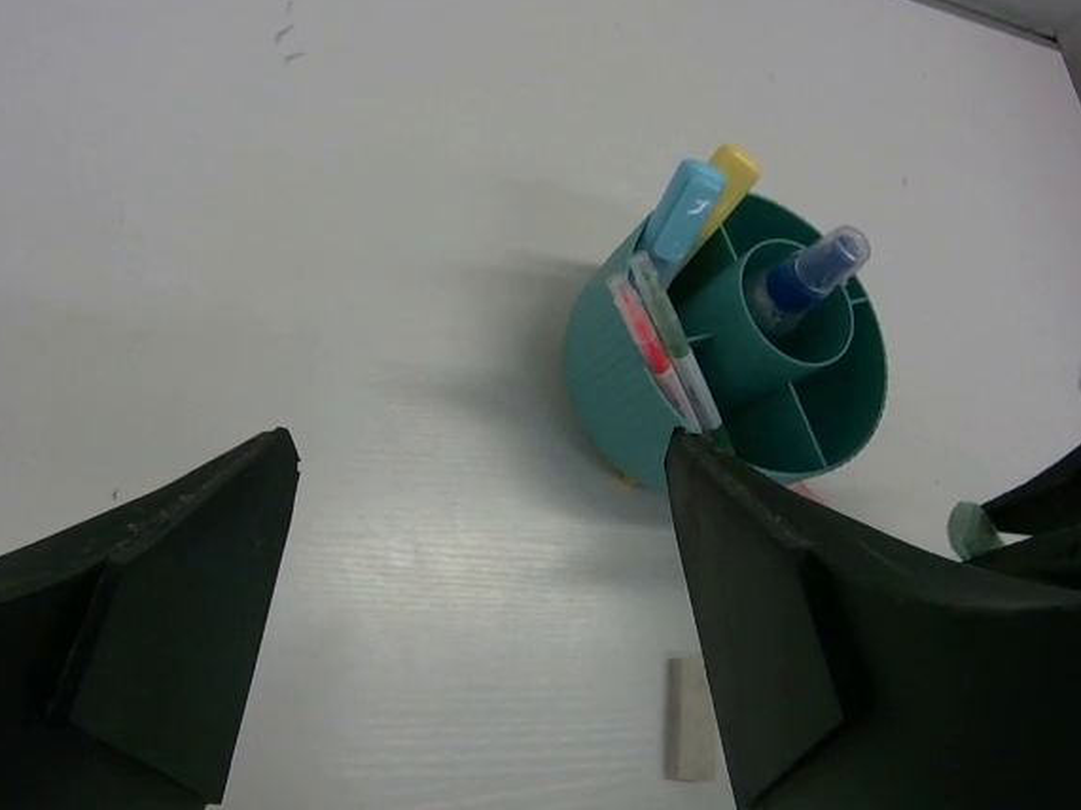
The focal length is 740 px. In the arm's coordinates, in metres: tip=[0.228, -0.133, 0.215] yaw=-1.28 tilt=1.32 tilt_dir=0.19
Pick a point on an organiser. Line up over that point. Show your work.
Organiser: pixel (790, 413)
Going straight down, the gripper lands at: (319, 583)
Error right in the image ~ 0.196 m
Error up in the image ~ 0.073 m
Image right, in the arm's axes = (cos(yaw), sin(yaw)) = (cos(-1.28), sin(-1.28)) = (0.287, -0.958)
Image up, in the arm's axes = (-sin(yaw), cos(yaw)) = (0.958, 0.287)
Move = error right * image right + error up * image up = 0.196 * (0.287, -0.958) + 0.073 * (0.958, 0.287) = (0.126, -0.167) m
Target = tip + move = (0.228, -0.133) + (0.126, -0.167) = (0.354, -0.300) m
Distance to move = sqrt(0.126**2 + (-0.167)**2) = 0.209 m
Already lined up (within 0.02 m)? 0.209 >= 0.02, so no
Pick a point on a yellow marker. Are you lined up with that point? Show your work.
Yellow marker: pixel (729, 158)
Going straight down, the gripper lands at: (319, 583)
Error right in the image ~ 0.148 m
Error up in the image ~ 0.178 m
Image right, in the arm's axes = (cos(yaw), sin(yaw)) = (cos(-1.28), sin(-1.28)) = (0.287, -0.958)
Image up, in the arm's axes = (-sin(yaw), cos(yaw)) = (0.958, 0.287)
Move = error right * image right + error up * image up = 0.148 * (0.287, -0.958) + 0.178 * (0.958, 0.287) = (0.213, -0.091) m
Target = tip + move = (0.228, -0.133) + (0.213, -0.091) = (0.441, -0.224) m
Distance to move = sqrt(0.213**2 + (-0.091)**2) = 0.232 m
Lined up (within 0.02 m)? 0.232 >= 0.02, so no
